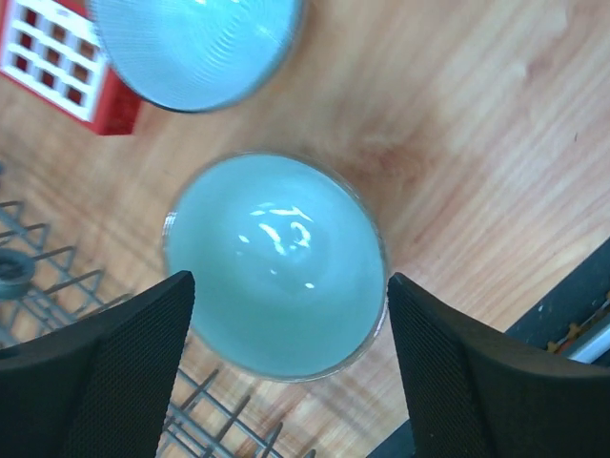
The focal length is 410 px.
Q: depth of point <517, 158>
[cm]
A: 21.3cm
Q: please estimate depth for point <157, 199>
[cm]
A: 28.6cm
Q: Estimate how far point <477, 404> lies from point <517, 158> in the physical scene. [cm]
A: 17.6cm
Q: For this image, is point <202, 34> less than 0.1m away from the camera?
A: no
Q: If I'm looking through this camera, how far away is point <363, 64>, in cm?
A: 22.6cm
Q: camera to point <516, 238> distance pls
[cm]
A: 22.2cm
